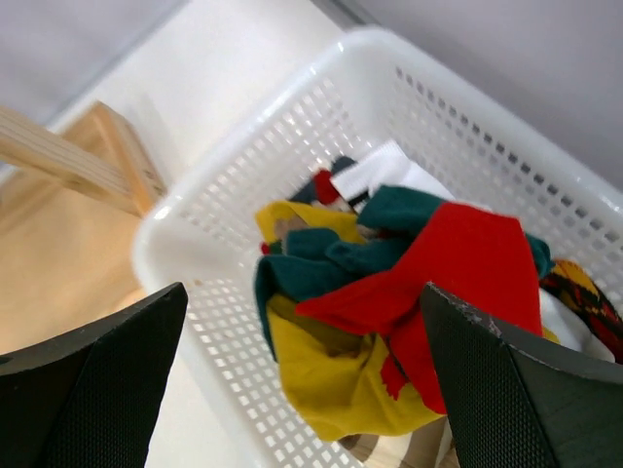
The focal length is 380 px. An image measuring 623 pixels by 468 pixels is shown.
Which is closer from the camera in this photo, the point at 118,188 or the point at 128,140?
the point at 118,188

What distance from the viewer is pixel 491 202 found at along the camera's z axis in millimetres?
294

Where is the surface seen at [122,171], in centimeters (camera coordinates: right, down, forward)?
(-19.4, -6.8, 38.9)

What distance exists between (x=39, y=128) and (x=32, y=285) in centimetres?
23.0

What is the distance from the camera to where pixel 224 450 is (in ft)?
1.12

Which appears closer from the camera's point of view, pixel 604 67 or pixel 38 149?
pixel 604 67

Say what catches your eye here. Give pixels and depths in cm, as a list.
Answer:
- white perforated basket [467,106]: 25.3 cm

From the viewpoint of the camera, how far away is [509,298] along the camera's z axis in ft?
0.60

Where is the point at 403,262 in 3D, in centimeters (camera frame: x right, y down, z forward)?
(4.7, 1.3, 19.4)

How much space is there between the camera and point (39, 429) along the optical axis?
69 millimetres

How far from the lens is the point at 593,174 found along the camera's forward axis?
8.47 inches

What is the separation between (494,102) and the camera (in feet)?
0.79

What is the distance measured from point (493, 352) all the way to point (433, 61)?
0.749ft

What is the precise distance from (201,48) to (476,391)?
499 mm

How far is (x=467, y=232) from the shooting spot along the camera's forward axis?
0.19 metres

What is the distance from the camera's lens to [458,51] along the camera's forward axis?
1.128 feet

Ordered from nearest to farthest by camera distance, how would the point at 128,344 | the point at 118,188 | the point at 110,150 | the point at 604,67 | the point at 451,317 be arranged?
1. the point at 128,344
2. the point at 451,317
3. the point at 604,67
4. the point at 118,188
5. the point at 110,150

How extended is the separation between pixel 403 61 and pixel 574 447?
268mm
